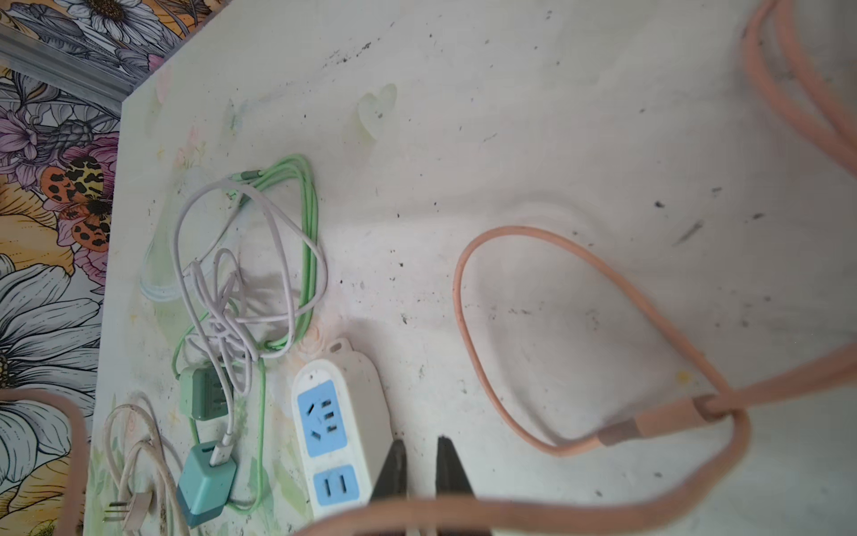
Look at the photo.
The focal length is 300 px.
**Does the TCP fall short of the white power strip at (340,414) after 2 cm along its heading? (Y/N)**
Y

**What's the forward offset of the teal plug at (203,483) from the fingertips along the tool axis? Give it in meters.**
Around 0.088 m forward.

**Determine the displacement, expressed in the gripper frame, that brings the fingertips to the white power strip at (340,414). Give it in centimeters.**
It's 4.1 cm to the left, 4.5 cm down and 5.4 cm forward.

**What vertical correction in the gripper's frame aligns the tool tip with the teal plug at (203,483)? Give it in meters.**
The gripper's vertical error to the teal plug at (203,483), expressed in its own frame, is 0.155 m down.

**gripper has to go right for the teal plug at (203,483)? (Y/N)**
N

